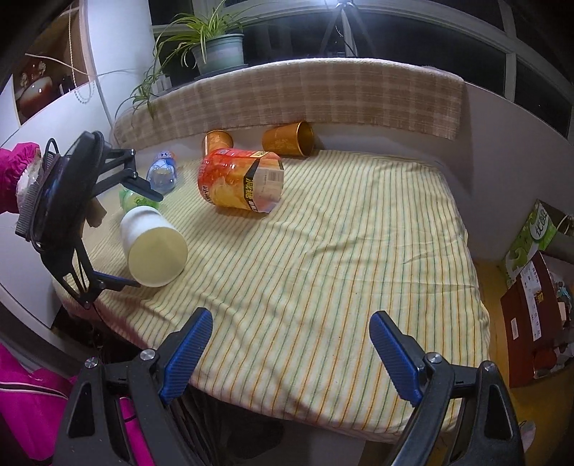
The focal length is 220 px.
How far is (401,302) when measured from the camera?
174 mm

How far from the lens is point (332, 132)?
364mm

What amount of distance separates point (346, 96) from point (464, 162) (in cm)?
25.9

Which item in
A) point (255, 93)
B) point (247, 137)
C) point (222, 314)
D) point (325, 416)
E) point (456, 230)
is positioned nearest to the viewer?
point (325, 416)

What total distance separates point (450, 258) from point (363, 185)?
6.27 inches

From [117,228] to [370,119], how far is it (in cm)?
50.3

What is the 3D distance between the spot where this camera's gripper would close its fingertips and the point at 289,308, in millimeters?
59

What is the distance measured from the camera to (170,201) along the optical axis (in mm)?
346

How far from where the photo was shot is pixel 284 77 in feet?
1.001

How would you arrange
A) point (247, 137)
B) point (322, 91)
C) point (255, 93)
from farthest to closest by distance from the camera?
point (247, 137) > point (255, 93) > point (322, 91)

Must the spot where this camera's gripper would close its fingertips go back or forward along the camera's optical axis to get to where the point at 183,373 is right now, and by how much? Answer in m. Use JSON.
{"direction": "back", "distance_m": 0.059}

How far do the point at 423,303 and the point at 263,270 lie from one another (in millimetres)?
157

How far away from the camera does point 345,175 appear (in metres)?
0.319

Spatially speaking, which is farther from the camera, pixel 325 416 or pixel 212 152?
pixel 212 152

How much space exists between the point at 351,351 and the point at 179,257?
19.4cm

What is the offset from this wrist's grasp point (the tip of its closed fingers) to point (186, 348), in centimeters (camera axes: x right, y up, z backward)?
(-4.3, -0.5, 5.2)

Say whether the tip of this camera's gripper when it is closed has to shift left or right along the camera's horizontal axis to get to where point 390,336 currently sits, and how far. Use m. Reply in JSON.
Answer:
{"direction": "right", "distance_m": 0.043}

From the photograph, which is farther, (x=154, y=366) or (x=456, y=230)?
(x=456, y=230)

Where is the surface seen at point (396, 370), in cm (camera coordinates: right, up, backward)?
(4.3, -4.9, -7.2)

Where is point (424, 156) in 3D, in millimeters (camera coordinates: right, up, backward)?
(254, 172, -332)

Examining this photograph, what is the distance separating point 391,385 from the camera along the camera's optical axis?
12.7 cm

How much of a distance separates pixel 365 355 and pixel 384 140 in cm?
35.7

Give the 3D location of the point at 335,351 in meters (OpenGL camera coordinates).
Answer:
(0.037, -0.080, -0.155)

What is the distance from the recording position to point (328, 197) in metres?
0.288

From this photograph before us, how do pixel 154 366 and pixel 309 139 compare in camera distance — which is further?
pixel 309 139

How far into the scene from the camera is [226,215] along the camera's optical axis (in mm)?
291

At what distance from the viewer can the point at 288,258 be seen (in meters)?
0.225
